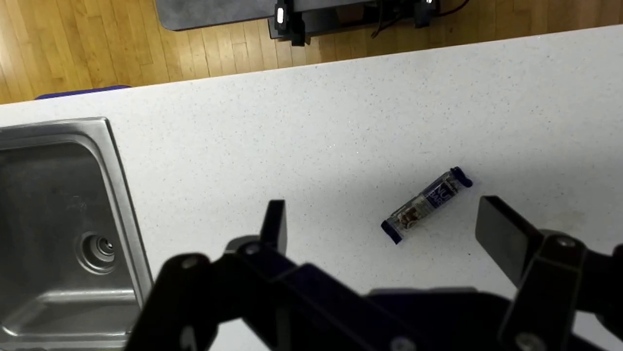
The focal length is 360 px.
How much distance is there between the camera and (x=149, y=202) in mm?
667

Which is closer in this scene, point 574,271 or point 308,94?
point 574,271

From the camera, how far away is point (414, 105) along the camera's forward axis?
1.851 ft

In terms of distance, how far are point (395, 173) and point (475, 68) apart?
0.659ft

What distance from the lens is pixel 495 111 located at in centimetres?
55.2

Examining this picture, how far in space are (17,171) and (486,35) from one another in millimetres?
1520

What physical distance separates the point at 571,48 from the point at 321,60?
1014mm

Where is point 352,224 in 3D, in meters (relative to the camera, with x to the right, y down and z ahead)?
(0.067, 0.095, 0.630)

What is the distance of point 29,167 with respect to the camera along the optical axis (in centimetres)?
80.3

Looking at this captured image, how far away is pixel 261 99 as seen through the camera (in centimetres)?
59.0

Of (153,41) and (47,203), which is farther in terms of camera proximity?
(153,41)

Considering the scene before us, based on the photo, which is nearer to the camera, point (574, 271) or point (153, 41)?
point (574, 271)

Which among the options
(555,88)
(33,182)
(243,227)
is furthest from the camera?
(33,182)

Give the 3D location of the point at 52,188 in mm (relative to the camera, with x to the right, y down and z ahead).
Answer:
(-610, 41, 826)

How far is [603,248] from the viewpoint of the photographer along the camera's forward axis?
1.933 feet

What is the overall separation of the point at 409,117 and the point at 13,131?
0.720 metres

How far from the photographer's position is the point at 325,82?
1.875 ft

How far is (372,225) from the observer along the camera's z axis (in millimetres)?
626

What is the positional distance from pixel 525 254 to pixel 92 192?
2.993 ft

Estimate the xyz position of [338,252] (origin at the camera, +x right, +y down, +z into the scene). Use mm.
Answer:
(44, 147, 647)

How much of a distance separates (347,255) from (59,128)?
574 mm

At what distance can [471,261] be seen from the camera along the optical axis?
62.1 cm

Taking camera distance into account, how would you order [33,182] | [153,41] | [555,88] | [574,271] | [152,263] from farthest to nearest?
[153,41] > [33,182] > [152,263] > [555,88] > [574,271]
